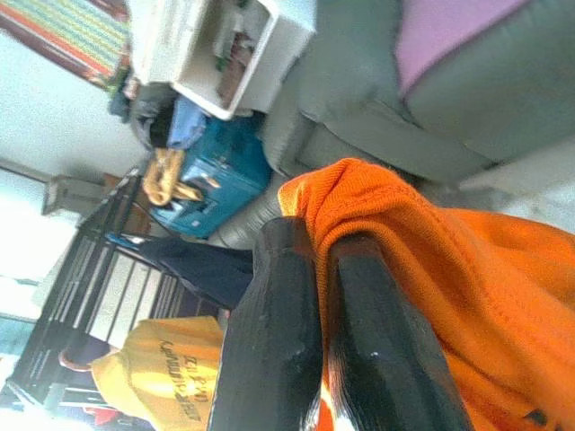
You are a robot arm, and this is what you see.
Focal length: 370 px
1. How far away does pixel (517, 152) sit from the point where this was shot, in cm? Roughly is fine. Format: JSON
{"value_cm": 88}
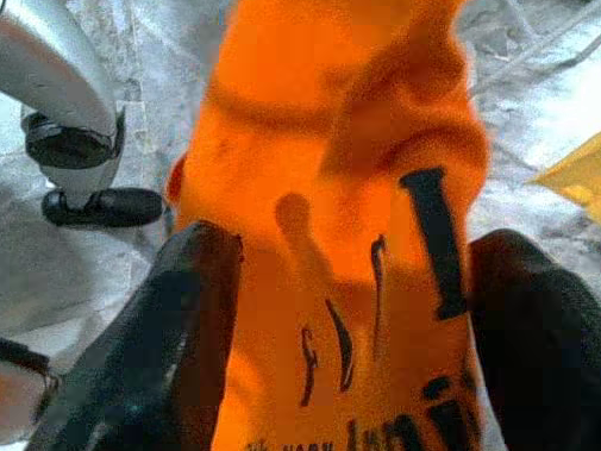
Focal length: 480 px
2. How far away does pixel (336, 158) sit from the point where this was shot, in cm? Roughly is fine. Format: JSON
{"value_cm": 10}
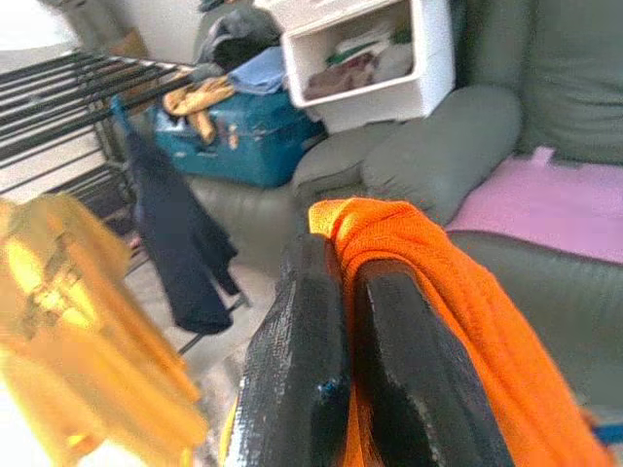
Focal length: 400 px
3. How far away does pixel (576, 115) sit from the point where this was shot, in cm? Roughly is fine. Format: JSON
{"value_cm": 100}
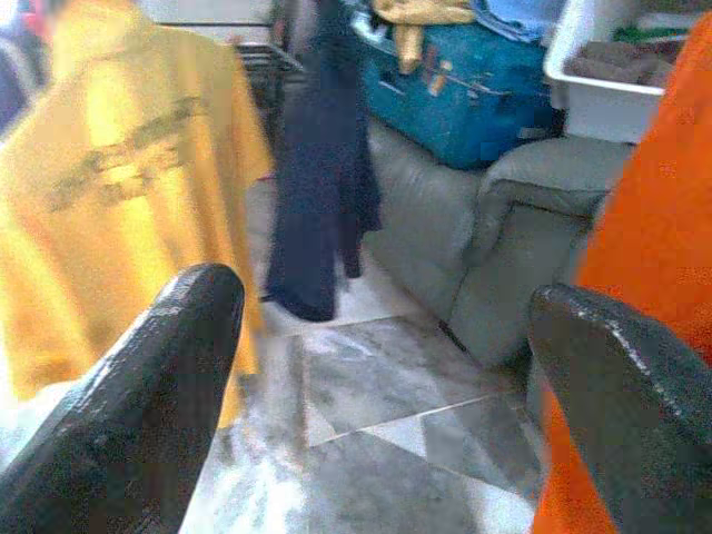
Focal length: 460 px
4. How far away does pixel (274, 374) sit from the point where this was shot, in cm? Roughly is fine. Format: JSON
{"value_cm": 102}
